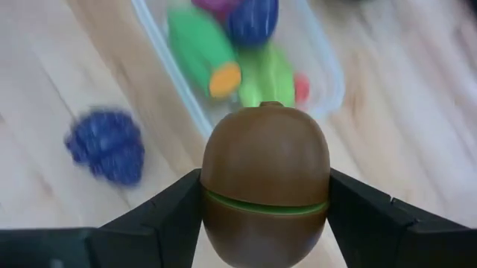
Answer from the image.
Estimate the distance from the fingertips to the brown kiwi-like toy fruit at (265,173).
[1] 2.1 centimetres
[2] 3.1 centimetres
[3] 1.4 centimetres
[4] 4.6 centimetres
2
